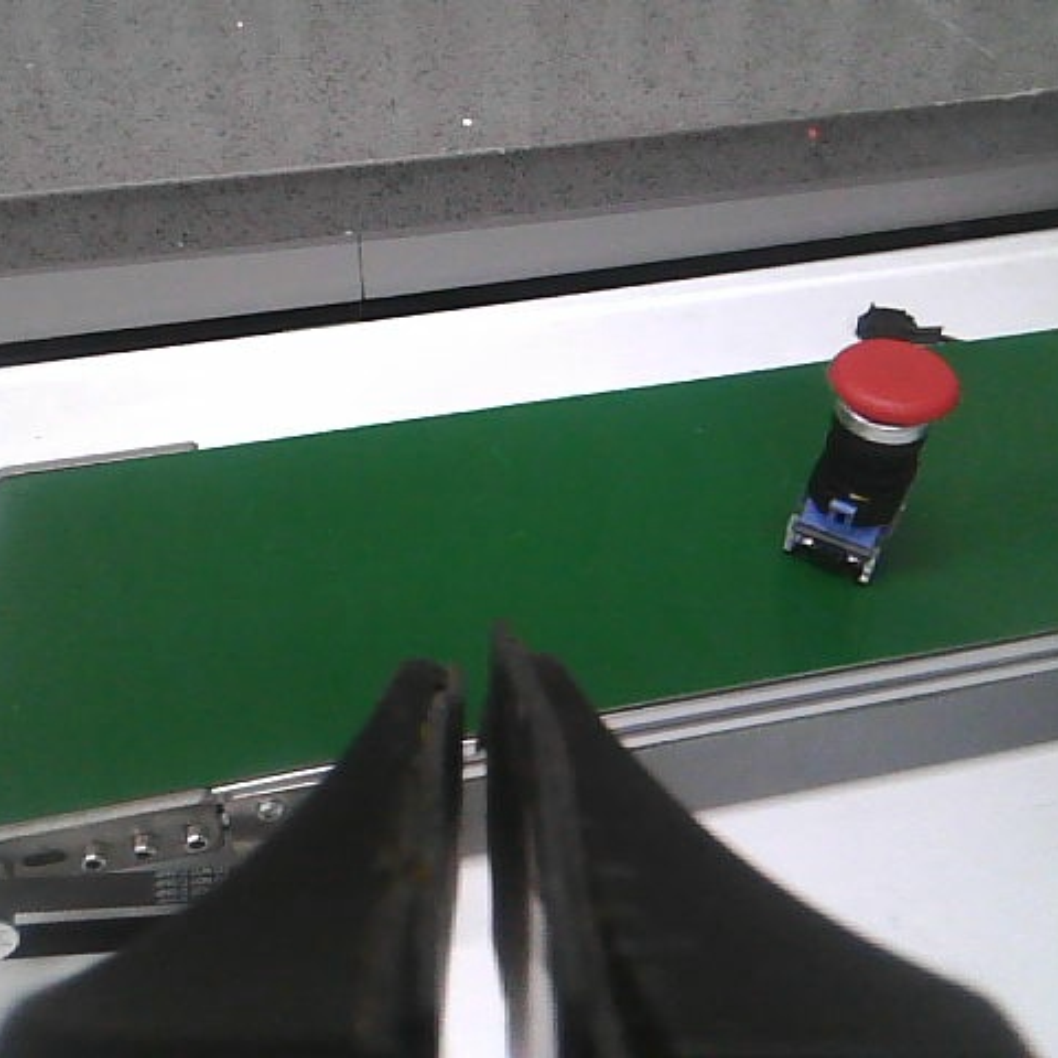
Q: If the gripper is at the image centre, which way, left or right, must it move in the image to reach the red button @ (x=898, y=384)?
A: right
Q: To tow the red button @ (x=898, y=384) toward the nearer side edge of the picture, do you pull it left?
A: no
